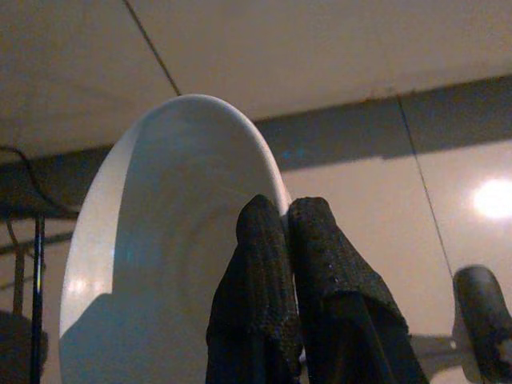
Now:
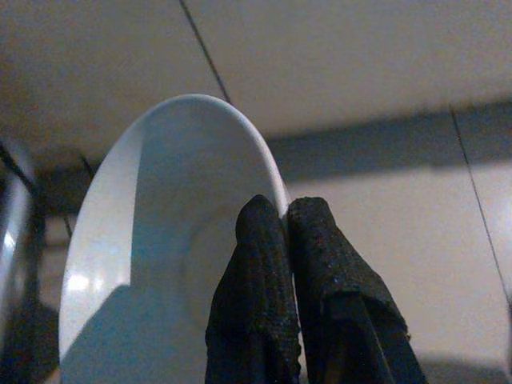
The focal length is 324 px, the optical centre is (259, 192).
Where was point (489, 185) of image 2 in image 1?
[434, 171]
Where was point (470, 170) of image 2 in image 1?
[416, 158]
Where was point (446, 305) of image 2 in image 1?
[397, 289]
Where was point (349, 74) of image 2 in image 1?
[296, 60]
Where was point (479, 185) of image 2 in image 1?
[426, 172]
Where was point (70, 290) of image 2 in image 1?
moved
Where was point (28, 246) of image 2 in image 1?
out of view
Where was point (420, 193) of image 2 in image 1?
[371, 181]
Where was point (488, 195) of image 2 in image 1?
[433, 181]
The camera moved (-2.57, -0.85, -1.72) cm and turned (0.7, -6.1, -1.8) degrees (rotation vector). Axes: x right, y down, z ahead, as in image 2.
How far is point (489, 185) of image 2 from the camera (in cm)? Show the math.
Same point in image 1: (434, 171)
Lens distortion: small
Without the rotation = (434, 171) rotated by (-0.7, 6.1, 1.8) degrees = (482, 180)
Parallax in x = 482 − 489 = -7 px, too small to triangulate
Estimated depth ≈ 61.7 cm
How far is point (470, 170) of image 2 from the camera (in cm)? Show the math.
Same point in image 1: (416, 158)
Lens distortion: small
Without the rotation = (416, 158) rotated by (-0.7, 6.1, 1.8) degrees = (462, 166)
Parallax in x = 462 − 470 = -8 px, too small to triangulate
Estimated depth ≈ 63.0 cm
